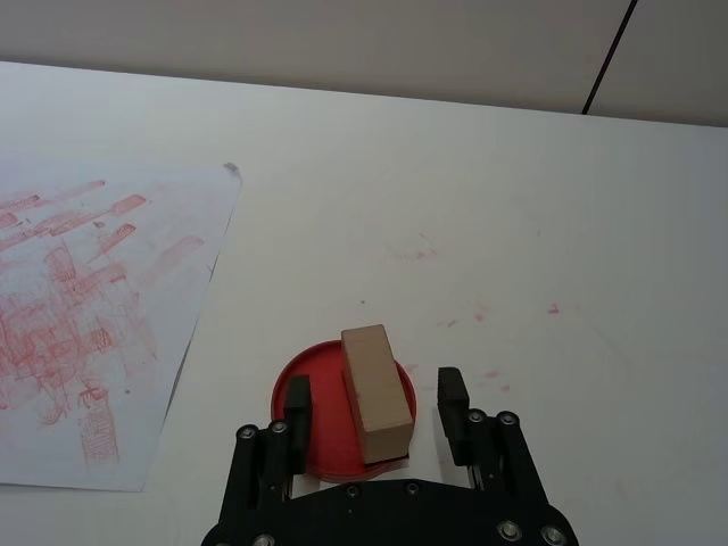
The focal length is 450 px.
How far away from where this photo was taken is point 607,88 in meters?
0.353

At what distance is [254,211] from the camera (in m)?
0.288

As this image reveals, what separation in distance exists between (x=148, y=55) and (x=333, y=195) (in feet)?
0.761

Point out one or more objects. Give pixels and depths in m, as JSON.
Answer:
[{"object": "stamp", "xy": [375, 393], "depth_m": 0.163}]

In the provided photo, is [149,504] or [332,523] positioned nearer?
[332,523]

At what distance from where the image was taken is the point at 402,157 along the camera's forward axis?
323mm

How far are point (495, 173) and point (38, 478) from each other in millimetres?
305

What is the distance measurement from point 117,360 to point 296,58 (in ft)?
0.904

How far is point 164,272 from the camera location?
0.830 feet

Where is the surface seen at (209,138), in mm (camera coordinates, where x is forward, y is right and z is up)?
(330, -114, 100)

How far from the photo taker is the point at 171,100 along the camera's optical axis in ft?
1.187

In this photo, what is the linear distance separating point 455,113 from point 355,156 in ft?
0.318

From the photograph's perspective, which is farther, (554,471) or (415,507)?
(554,471)

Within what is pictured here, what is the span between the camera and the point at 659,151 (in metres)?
0.335

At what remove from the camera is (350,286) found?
9.89 inches

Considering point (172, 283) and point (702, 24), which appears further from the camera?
point (702, 24)

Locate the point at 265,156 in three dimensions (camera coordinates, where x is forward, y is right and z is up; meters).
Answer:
(0.320, -0.070, 0.084)

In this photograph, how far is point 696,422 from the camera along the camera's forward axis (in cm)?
20.4
